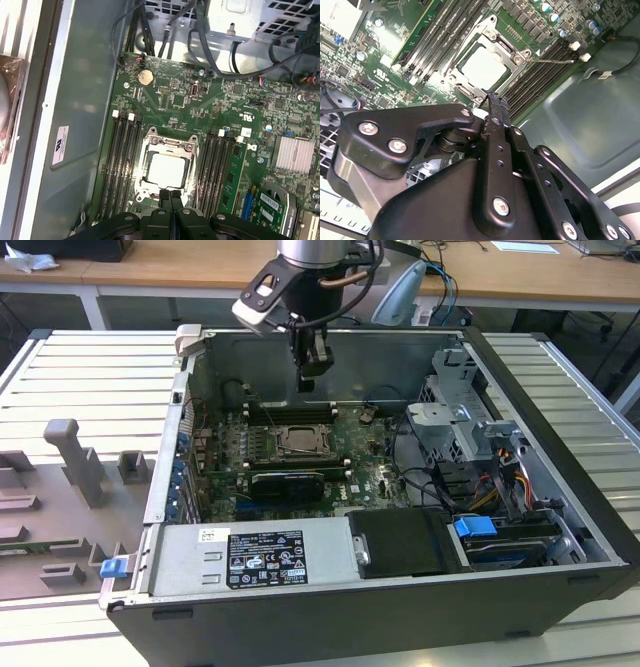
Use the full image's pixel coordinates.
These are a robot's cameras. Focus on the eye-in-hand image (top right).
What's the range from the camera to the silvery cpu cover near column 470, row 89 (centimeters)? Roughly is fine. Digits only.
25
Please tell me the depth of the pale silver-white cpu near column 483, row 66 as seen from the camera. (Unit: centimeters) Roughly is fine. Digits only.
24
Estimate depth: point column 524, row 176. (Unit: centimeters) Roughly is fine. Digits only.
9
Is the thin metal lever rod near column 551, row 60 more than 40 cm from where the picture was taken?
Nope
